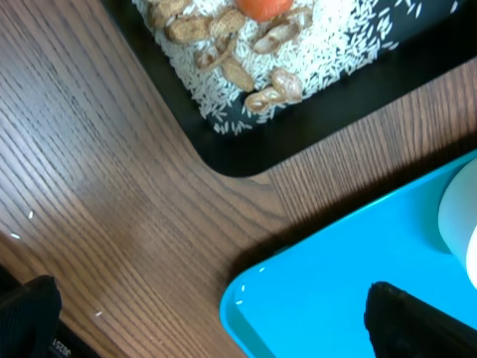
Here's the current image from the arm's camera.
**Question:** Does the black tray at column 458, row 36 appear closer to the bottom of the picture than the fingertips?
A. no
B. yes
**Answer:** A

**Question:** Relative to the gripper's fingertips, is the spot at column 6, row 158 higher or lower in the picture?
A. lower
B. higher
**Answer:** B

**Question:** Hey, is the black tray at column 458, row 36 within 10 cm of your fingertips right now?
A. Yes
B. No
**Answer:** B

